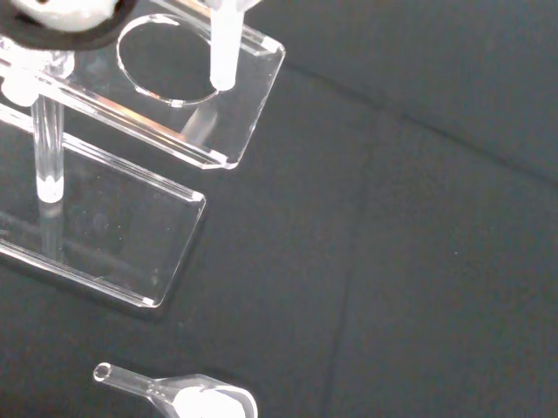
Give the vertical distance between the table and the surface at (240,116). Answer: 7.3 inches
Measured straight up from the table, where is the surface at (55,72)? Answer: 7.2 inches
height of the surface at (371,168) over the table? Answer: 0.0 inches
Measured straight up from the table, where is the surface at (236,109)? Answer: 7.3 inches
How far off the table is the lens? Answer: 14.6 inches
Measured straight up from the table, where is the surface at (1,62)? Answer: 7.1 inches
